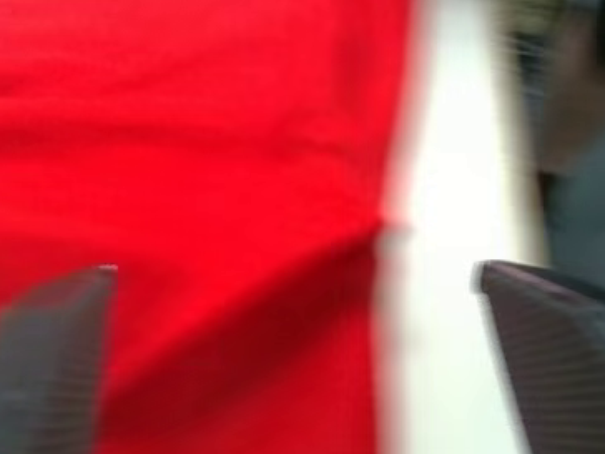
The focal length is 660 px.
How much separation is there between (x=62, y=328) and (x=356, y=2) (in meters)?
0.225

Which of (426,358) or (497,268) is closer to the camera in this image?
(497,268)

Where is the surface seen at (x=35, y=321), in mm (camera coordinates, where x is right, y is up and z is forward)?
(-31, -11, 73)

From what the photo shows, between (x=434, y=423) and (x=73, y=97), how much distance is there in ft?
0.465

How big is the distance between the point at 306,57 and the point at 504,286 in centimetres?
15.6

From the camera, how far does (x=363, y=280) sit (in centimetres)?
17.5

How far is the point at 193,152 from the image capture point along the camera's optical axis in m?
0.195

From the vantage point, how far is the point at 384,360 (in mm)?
160

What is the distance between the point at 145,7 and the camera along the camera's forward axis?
9.56 inches

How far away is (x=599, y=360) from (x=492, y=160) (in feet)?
0.506

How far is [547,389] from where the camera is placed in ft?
0.282

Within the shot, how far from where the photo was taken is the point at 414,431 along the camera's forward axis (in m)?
0.149

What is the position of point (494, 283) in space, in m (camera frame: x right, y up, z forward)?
(0.029, -0.009, 0.103)

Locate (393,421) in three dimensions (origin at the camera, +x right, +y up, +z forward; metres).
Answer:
(0.020, -0.044, 0.149)

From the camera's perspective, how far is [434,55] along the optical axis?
25.7 cm

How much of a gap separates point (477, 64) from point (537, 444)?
0.194 m

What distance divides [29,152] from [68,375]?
0.439 feet

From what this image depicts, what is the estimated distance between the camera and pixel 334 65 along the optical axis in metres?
0.236

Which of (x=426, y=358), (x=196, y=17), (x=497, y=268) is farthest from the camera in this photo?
(x=196, y=17)

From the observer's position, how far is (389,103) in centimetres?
22.9

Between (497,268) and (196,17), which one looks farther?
(196,17)

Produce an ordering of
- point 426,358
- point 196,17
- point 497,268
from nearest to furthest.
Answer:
point 497,268 < point 426,358 < point 196,17
